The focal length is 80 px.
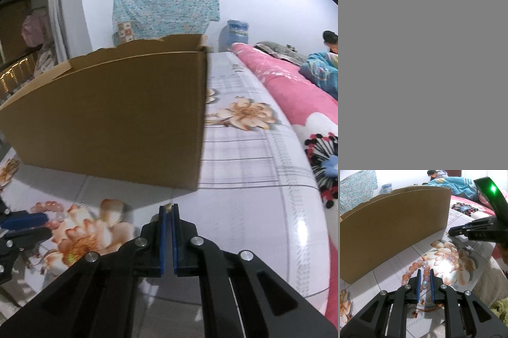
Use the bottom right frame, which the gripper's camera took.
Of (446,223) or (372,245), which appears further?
(446,223)

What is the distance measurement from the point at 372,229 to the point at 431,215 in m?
0.12

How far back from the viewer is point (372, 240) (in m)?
0.10

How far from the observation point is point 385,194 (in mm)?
208

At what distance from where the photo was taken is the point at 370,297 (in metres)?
0.10

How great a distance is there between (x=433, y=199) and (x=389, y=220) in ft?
0.29

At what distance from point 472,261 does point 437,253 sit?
77mm

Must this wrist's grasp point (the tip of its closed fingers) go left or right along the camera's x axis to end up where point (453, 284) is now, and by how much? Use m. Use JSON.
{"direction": "right", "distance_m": 0.045}

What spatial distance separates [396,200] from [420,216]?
0.06 m

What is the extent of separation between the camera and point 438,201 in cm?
13.2

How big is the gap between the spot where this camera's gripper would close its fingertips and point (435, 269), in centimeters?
1.8

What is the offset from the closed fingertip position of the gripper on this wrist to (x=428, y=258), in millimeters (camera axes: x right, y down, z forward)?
(6, -23, 20)

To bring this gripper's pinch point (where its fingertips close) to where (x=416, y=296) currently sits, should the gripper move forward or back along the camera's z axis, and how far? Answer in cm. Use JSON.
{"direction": "back", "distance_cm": 6.2}

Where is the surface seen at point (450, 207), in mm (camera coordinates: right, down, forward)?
(125, -219, 310)

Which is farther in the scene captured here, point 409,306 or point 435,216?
point 435,216

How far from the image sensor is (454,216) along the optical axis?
24.2 cm

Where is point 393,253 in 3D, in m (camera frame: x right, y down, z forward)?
(-0.061, 0.000, 0.152)

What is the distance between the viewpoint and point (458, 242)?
0.18 meters

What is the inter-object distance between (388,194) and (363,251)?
25.3 centimetres

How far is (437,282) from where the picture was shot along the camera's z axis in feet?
0.29

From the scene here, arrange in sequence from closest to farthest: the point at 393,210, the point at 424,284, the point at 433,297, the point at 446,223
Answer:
the point at 433,297
the point at 393,210
the point at 424,284
the point at 446,223

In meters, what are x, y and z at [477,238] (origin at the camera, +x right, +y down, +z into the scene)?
(0.084, -0.024, 0.102)

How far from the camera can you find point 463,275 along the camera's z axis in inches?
4.91

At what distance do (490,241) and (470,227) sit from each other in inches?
1.98

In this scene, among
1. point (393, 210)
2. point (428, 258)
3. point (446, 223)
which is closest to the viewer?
point (393, 210)

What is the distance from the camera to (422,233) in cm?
17.0
